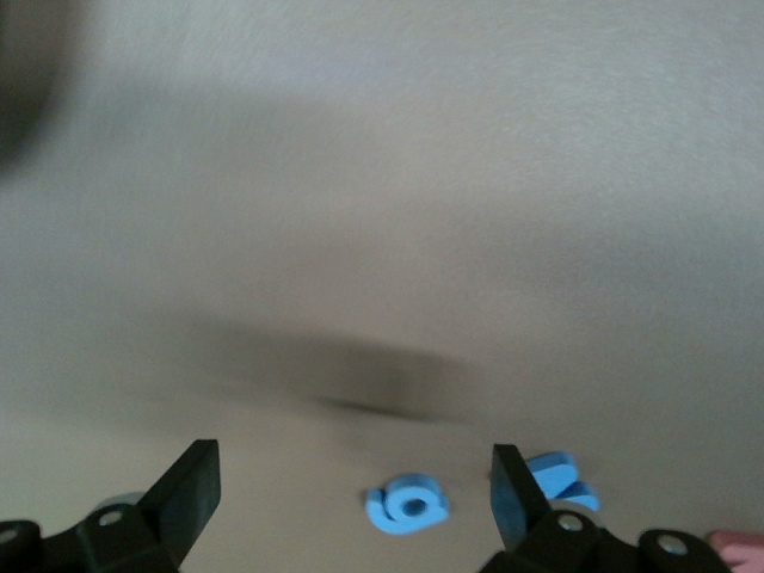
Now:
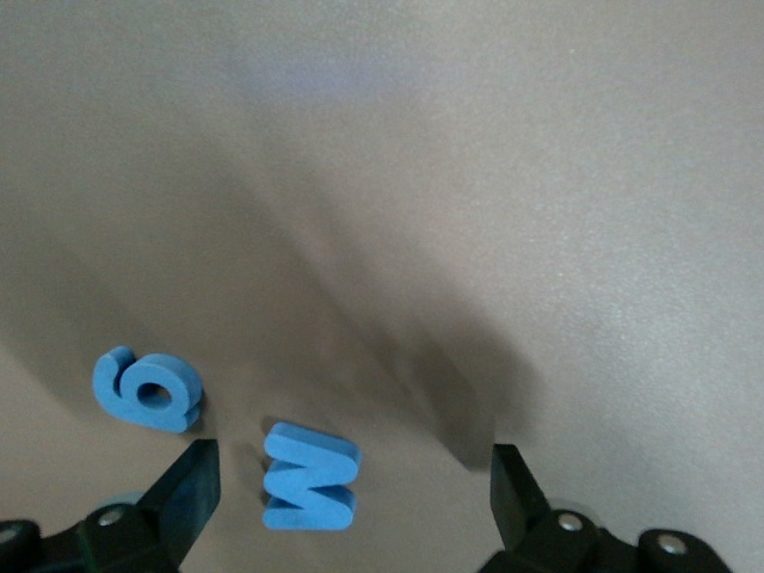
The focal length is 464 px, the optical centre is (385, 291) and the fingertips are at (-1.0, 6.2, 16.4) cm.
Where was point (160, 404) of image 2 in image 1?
[422, 510]
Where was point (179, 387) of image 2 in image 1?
[427, 493]
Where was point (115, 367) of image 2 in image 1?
[380, 505]
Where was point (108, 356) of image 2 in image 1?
[370, 500]
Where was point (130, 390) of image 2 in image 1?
[398, 513]
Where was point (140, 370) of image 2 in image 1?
[396, 497]
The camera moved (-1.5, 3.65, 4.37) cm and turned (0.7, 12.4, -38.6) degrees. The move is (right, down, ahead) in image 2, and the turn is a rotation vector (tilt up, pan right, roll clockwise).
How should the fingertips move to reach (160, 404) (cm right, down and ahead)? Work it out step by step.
Same point in image 1: (422, 510)
Lens distortion: small
Without the rotation = (422, 510) rotated by (-0.7, -12.4, 38.6) degrees = (174, 466)
Shift in y = 466 - 404 = 62 px
Pixels from centre = 466 - 291 = 175 px
Depth = (focal length * move down - pixels from centre * move ahead) / shift = (464 * 3.65 - 175 * 4.37) / 62 = (1693.6 - 764.75) / 62 = 928.85 / 62 = 15.0 cm
Right of the camera = (x - centre x) * depth / focal length = (160 - 385) * 15.0 / 464 = -7.3 cm
Down from the camera = (y - centre y) * depth / focal length = (404 - 291) * 15.0 / 464 = 3.7 cm
Offset = (right, down, depth) - fingertips = (-7.3, 3.7, 15.0) - (-1.0, 6.2, 16.4) = (-6.3, -2.5, -1.4) cm
Between the fingers? no
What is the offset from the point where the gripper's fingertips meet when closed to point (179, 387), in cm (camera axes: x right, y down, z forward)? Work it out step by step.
Same point in image 1: (427, 493)
Lens distortion: small
Without the rotation = (427, 493) rotated by (-0.7, -12.4, 38.6) degrees = (190, 454)
Shift in y = 454 - 387 = 67 px
Pixels from centre = 454 - 291 = 163 px
Depth = (focal length * move down - pixels from centre * move ahead) / shift = (464 * 3.65 - 163 * 4.37) / 67 = (1693.6 - 712.31) / 67 = 981.29 / 67 = 14.6 cm
Right of the camera = (x - centre x) * depth / focal length = (179 - 385) * 14.6 / 464 = -6.5 cm
Down from the camera = (y - centre y) * depth / focal length = (387 - 291) * 14.6 / 464 = 3.0 cm
Offset = (right, down, depth) - fingertips = (-6.5, 3.0, 14.6) - (-1.0, 6.2, 16.4) = (-5.5, -3.2, -1.8) cm
Between the fingers? no
